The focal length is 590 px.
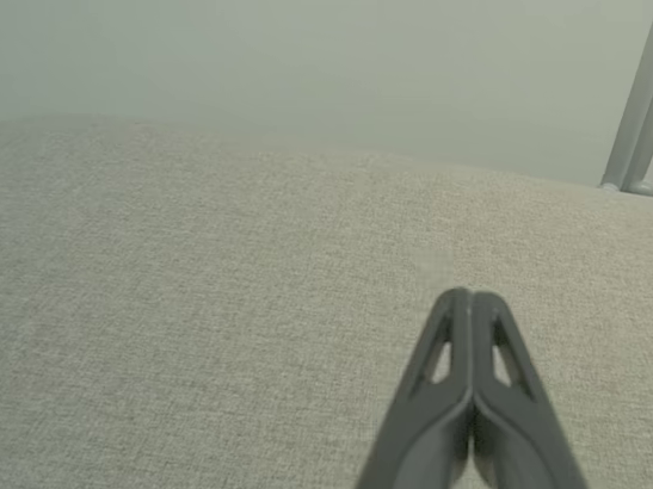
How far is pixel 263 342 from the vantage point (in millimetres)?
261

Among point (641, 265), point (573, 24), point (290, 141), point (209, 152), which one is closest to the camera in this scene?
point (641, 265)

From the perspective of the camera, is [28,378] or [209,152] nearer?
[28,378]

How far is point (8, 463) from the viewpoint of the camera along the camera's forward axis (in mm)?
216

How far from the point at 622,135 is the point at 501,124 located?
0.16 meters

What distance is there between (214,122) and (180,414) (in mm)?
594

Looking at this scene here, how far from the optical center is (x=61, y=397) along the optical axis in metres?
0.24

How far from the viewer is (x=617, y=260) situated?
322 mm

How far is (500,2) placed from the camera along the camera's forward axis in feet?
2.11

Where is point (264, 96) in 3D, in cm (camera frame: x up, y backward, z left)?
(18.0, -75.2, 7.0)

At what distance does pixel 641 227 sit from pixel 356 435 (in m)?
0.27

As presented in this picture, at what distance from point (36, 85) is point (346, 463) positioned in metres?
0.74

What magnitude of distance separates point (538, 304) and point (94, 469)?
20.4cm

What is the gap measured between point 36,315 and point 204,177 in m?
0.14

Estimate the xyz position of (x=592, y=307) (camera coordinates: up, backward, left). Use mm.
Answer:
(-32, -283, -138)

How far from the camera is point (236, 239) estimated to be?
32.9cm

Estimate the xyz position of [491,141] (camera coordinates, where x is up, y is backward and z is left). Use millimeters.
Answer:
(133, -726, -210)

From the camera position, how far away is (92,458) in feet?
0.71

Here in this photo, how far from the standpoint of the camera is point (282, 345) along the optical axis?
0.851 feet

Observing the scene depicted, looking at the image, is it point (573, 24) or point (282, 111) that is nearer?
point (573, 24)

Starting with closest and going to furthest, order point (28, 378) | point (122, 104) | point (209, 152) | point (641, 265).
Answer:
point (28, 378), point (641, 265), point (209, 152), point (122, 104)

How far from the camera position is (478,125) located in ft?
2.36

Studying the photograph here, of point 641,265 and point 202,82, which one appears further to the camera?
point 202,82
